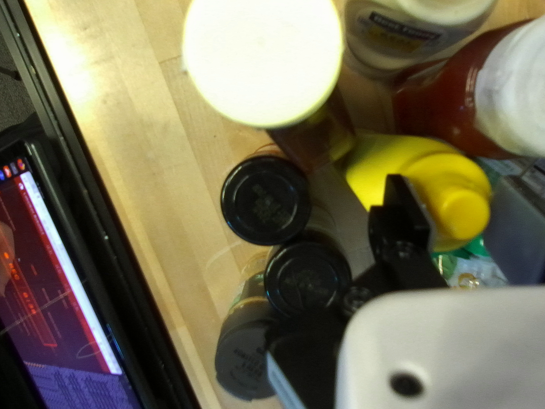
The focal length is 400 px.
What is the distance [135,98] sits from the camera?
0.950 feet

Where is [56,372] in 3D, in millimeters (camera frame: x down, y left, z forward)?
(159, 203, 391)

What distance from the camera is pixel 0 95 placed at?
1.211 m

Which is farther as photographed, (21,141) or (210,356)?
(210,356)

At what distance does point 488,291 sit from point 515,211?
0.065 meters

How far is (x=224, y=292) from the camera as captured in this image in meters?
0.316

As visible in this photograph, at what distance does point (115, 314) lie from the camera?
309 millimetres

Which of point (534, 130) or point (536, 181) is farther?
point (536, 181)

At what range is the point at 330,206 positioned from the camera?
0.297m

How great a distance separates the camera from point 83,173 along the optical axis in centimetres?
30.3

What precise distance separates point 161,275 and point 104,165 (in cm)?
9.4

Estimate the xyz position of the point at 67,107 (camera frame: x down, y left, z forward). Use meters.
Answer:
(-0.071, 0.149, 0.298)

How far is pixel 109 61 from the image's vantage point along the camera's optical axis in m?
0.285

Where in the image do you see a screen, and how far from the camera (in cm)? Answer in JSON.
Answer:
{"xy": [30, 266], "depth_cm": 34.0}

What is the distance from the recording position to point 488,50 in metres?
0.150

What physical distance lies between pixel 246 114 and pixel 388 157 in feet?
0.333

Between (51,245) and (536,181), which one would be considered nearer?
(536,181)

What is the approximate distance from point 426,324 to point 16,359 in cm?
49.0
